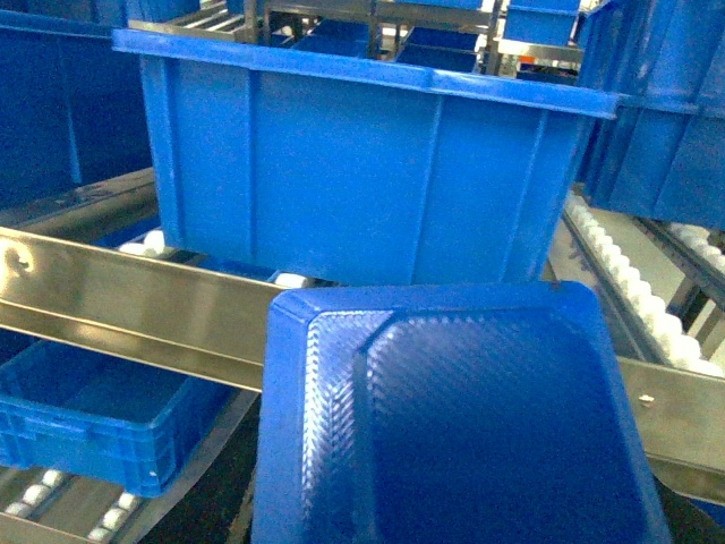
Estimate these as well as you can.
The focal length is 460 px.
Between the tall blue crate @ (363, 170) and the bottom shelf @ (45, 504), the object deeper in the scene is the bottom shelf.
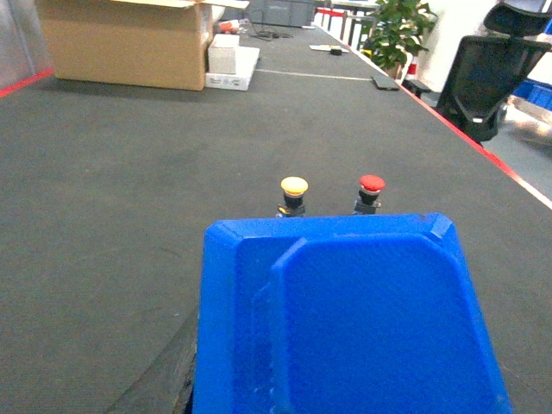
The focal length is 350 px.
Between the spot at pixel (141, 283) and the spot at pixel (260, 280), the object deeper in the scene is the spot at pixel (141, 283).
